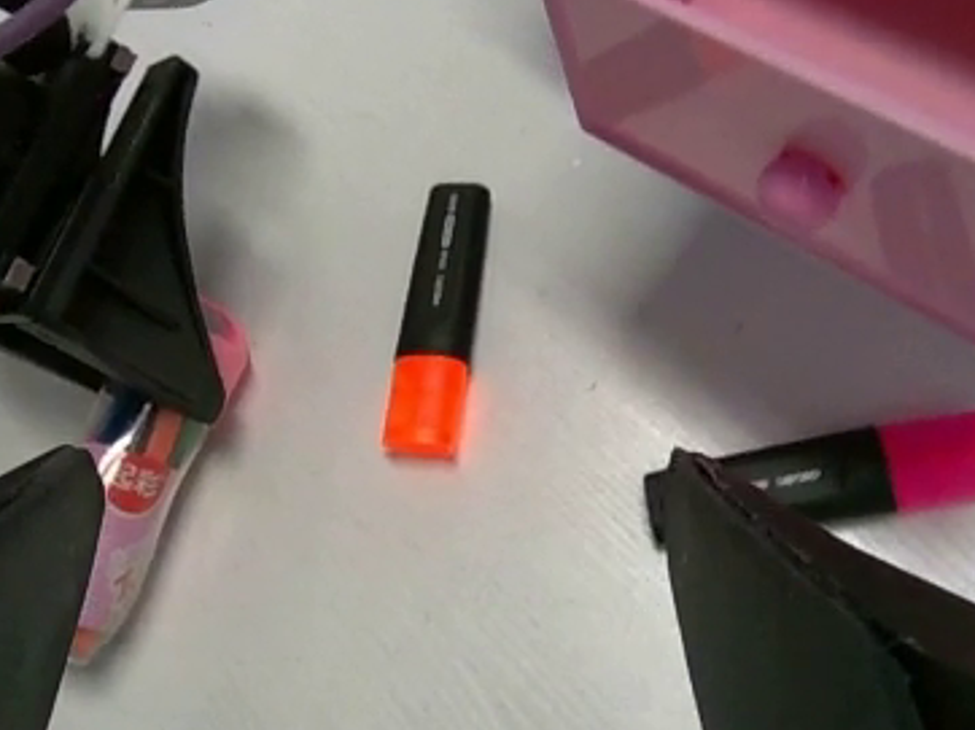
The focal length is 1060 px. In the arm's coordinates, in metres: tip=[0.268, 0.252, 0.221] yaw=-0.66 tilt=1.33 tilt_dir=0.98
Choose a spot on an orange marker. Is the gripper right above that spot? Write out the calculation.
Orange marker: at (437, 332)
Going straight down, the gripper lands at: (588, 680)
Error right in the picture ≈ -0.044 m
Error up in the picture ≈ 0.118 m
Picture right, in the arm's axes = (cos(yaw), sin(yaw)) = (cos(-0.66), sin(-0.66)) = (0.790, -0.613)
Picture up, in the arm's axes = (-sin(yaw), cos(yaw)) = (0.613, 0.790)
Move = error right * picture right + error up * picture up = -0.044 * (0.790, -0.613) + 0.118 * (0.613, 0.790) = (0.038, 0.120) m
Goal = tip + move = (0.268, 0.252) + (0.038, 0.120) = (0.306, 0.372) m
Distance to move = sqrt(0.038^2 + 0.120^2) = 0.126 m
Lined up (within 0.02 m)? 0.126 >= 0.02, so no
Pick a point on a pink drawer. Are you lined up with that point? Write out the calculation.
Pink drawer: at (965, 47)
Going straight down, the gripper lands at: (588, 680)
Error right in the picture ≈ 0.123 m
Error up in the picture ≈ 0.147 m
Picture right, in the arm's axes = (cos(yaw), sin(yaw)) = (cos(-0.66), sin(-0.66)) = (0.790, -0.613)
Picture up, in the arm's axes = (-sin(yaw), cos(yaw)) = (0.613, 0.790)
Move = error right * picture right + error up * picture up = 0.123 * (0.790, -0.613) + 0.147 * (0.613, 0.790) = (0.187, 0.041) m
Goal = tip + move = (0.268, 0.252) + (0.187, 0.041) = (0.455, 0.293) m
Distance to move = sqrt(0.187^2 + 0.041^2) = 0.191 m
Lined up (within 0.02 m)? 0.191 >= 0.02, so no
